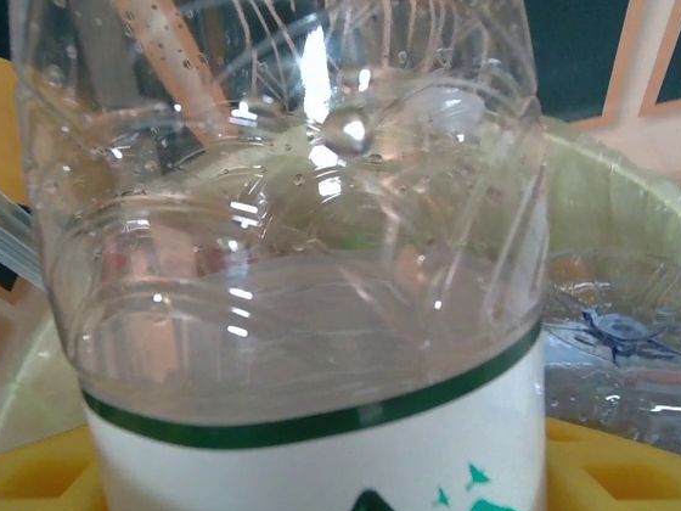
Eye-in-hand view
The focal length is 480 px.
Prompt: Does the surface at (641, 219) sit beyond the 4 in mark from the camera? Return a boolean.
Response: true

Prompt: The surface at (626, 11) is how far from the camera? Reply in plain English.
Response: About 13.6 in.

Prompt: Based on this photo, what's the distance between the surface at (641, 219) and the surface at (626, 11)? Reply in plain English.
Response: I get 10.3 in.

Prompt: what depth is the surface at (680, 114) at
Reply in plain English.
Response: About 16.7 in.

Prompt: Find the difference in distance from the camera, the surface at (52, 375) versus the surface at (674, 234). Reply in plain English.
Response: 1.5 in more distance.

Prompt: Say the depth of the surface at (41, 428). Reply in plain English.
Response: That's 7.2 in.

Prompt: If I'm looking through this camera, how far away is the surface at (7, 132)? Reply in plain English.
Response: Around 16.0 in.

Prompt: Distance between the surface at (7, 132) and the surface at (52, 375) please
Reply in plain English.
Response: Approximately 12.3 in.

